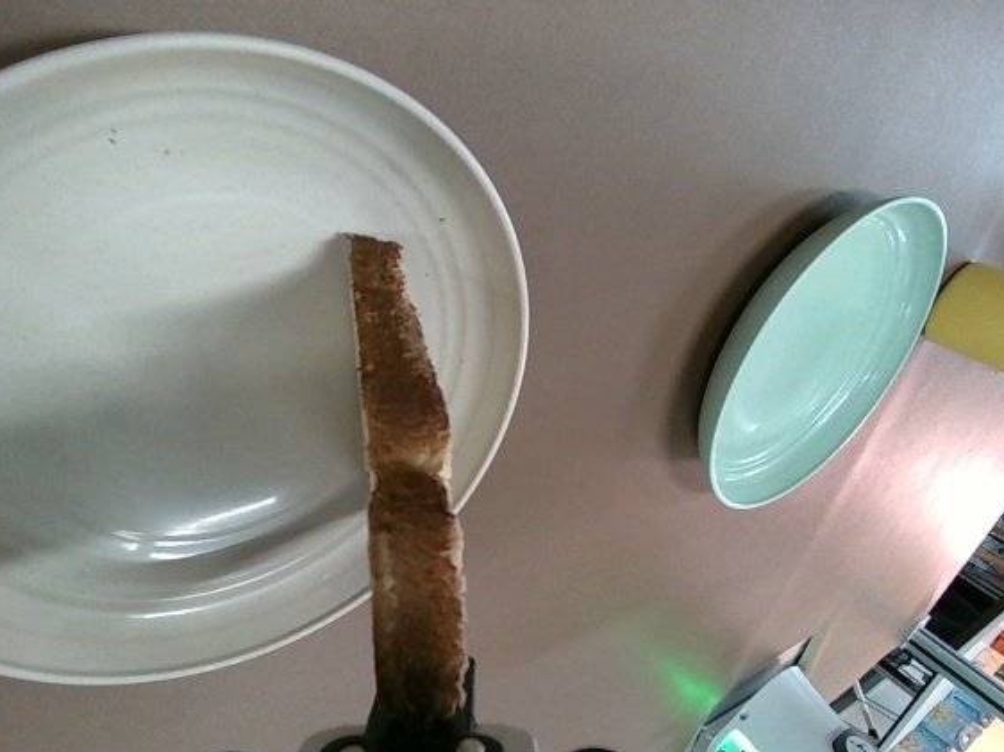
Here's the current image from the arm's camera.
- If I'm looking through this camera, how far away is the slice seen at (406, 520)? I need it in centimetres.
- 12.0 cm
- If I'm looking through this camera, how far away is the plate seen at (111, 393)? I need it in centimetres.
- 18.8 cm
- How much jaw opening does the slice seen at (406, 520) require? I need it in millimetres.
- 15 mm
